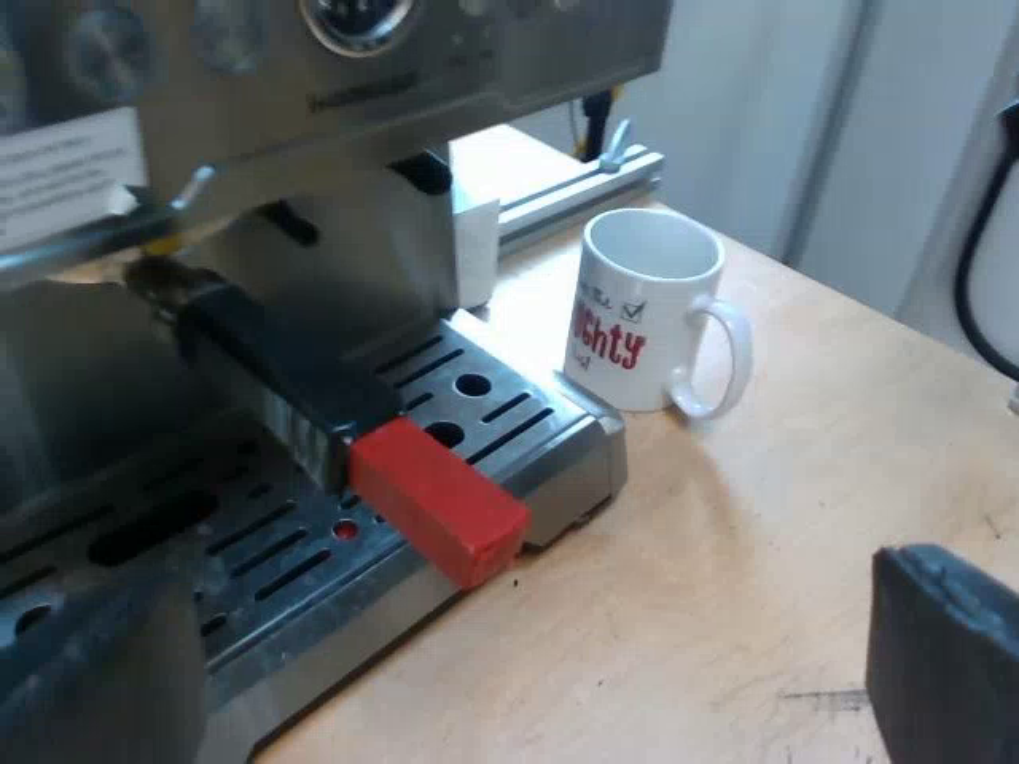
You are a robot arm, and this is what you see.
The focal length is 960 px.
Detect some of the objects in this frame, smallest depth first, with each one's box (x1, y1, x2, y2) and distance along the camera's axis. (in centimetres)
- black portafilter: [124, 256, 403, 493], 24.7 cm
- silver espresso machine: [0, 0, 670, 762], 40.0 cm
- white mug: [564, 209, 753, 419], 51.8 cm

